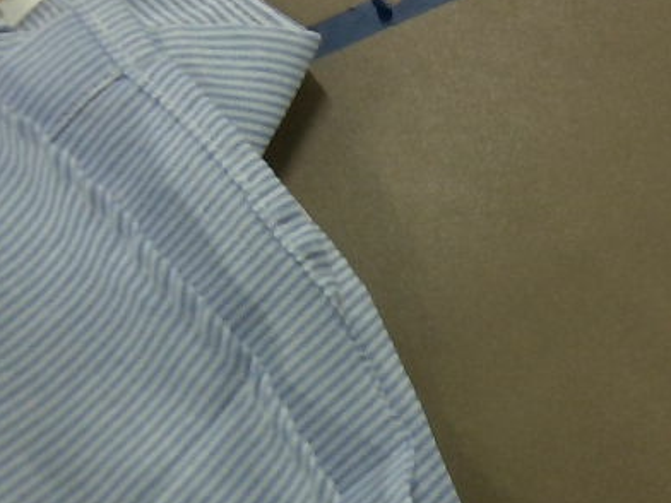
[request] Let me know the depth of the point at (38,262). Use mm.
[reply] I'd estimate 176 mm.
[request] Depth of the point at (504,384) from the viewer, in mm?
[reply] Estimated at 165 mm.
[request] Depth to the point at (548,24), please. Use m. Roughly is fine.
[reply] The camera is 0.20 m from the point at (548,24).
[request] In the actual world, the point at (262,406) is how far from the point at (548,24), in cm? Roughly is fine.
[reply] Around 12 cm, point to point.
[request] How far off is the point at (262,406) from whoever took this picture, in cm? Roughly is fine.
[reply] I'd say 16 cm.
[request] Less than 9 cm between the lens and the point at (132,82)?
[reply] nope
